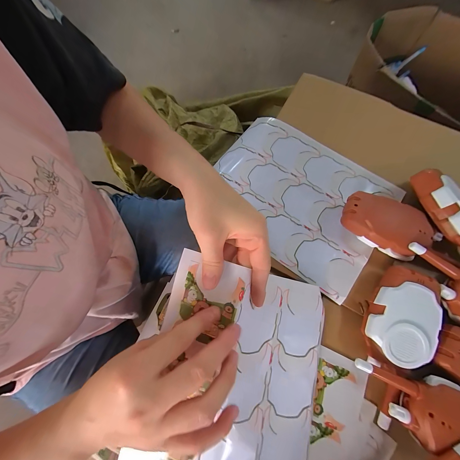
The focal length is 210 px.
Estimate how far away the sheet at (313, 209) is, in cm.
30.8
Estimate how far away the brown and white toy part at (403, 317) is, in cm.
23.8
